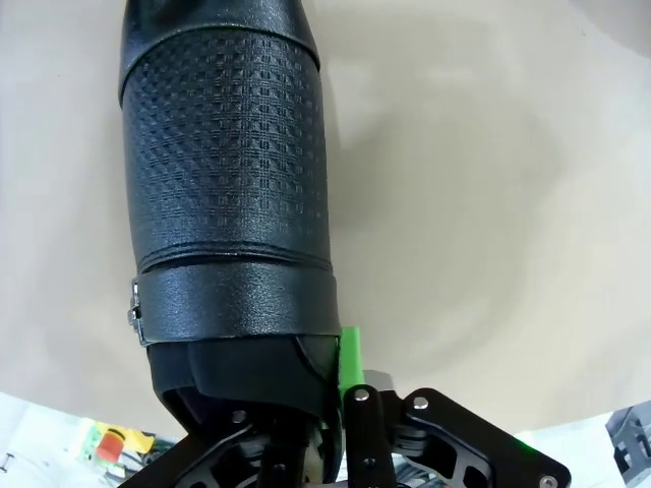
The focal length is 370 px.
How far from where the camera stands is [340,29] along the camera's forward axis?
5.37 inches

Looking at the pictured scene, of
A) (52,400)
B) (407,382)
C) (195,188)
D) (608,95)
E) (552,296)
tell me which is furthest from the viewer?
(52,400)

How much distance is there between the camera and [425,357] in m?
0.22

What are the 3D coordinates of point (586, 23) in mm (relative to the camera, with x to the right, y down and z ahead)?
(127, -110, 123)

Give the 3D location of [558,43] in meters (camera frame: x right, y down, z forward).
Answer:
(0.109, -0.098, 0.130)

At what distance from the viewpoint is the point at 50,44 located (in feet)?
0.44

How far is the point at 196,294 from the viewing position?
98mm

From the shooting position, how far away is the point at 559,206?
0.17 metres

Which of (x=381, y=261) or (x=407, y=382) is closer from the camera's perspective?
(x=381, y=261)

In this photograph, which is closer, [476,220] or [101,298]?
[476,220]

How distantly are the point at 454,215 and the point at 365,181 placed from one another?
4.7 centimetres

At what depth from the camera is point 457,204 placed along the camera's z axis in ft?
0.56

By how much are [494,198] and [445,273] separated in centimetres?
4.8

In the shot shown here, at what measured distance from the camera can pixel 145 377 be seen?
0.24 metres

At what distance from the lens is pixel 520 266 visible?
186mm

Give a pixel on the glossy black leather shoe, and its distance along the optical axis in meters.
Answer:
[225, 183], 0.101 meters

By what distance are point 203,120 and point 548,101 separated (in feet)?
0.50

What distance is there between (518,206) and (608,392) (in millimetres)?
228
